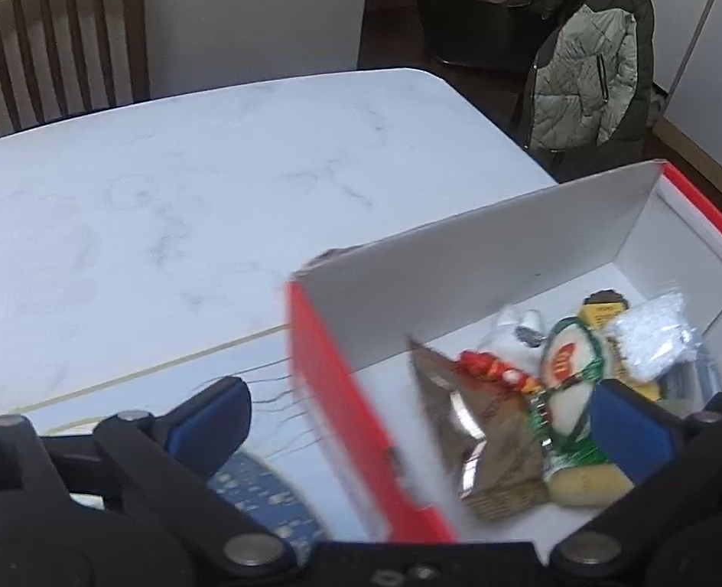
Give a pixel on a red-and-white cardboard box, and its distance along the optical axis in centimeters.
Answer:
[361, 419], 22.7 centimeters

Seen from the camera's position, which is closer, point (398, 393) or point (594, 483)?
point (594, 483)

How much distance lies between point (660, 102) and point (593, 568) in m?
2.236

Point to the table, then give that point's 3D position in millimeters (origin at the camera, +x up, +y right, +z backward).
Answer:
(93, 205), at (67, -219, -425)

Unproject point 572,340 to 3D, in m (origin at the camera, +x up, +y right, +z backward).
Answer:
(-0.028, 0.117, -0.303)

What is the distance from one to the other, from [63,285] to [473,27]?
4.338 ft

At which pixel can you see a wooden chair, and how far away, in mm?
(32,29), 873 mm

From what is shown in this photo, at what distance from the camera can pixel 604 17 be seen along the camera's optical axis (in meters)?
1.096

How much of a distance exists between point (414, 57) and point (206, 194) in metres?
1.898

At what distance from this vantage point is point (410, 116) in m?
0.536

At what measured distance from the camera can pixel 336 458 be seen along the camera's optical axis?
0.297 metres

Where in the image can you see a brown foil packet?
(483, 442)

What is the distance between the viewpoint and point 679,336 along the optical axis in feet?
1.004

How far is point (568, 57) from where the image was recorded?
1.182 meters

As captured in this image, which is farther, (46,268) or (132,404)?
(46,268)

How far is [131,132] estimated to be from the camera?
19.07 inches

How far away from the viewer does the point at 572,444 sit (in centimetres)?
30.9

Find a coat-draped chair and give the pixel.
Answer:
(590, 52)

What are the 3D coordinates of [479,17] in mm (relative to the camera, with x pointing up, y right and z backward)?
(765, 318, -1427)

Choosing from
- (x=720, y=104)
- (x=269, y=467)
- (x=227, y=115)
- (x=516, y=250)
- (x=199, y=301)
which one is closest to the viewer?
(x=269, y=467)

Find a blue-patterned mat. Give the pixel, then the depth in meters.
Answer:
(269,488), 0.305 meters

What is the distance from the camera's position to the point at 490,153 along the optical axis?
0.511 metres

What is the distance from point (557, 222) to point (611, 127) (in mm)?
1071
